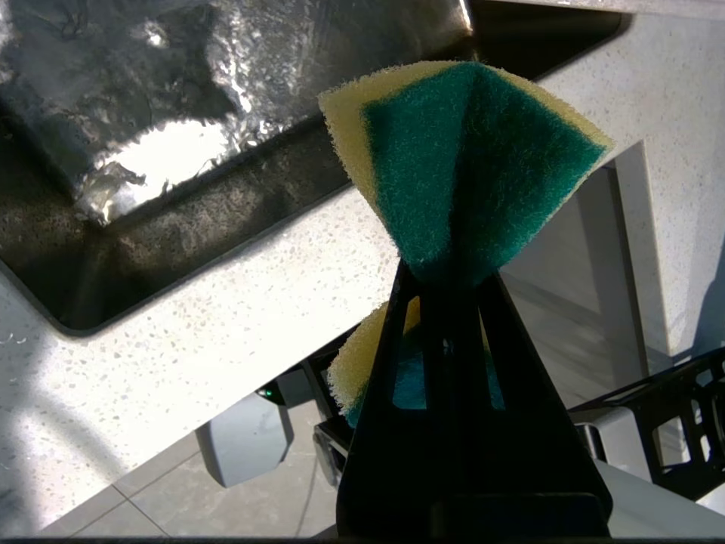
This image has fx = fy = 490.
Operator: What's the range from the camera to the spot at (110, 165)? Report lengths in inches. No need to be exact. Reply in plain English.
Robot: From the lens, the spot at (110, 165) is about 19in away.
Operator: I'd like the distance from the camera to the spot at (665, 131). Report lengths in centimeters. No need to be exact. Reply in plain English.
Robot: The estimated depth of the spot at (665, 131) from the camera is 48cm.
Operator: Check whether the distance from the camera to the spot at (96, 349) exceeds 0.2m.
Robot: yes
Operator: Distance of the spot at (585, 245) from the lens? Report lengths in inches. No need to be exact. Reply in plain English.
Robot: The range from the camera to the spot at (585, 245) is 26in.
